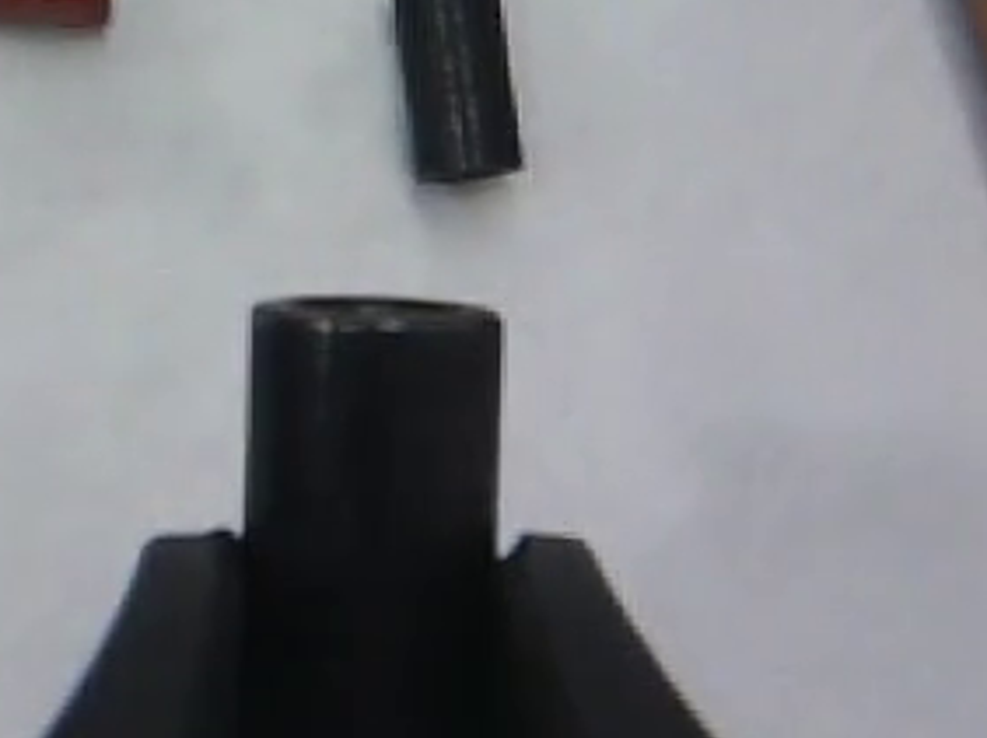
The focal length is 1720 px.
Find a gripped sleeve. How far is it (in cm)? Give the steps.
Location: (372, 428)
Opposite edges: (242, 566), (494, 573)
Size in pixels = sqrt((494 - 242)^2 + (573 - 566)^2) = 252 px
True size: about 1.7 cm
Depth = focal length * true size / size in pixels = 1720 * 1.7 / 252 = 11.6 cm
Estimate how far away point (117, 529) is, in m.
0.27
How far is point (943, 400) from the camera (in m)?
0.28
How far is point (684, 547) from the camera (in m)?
0.28
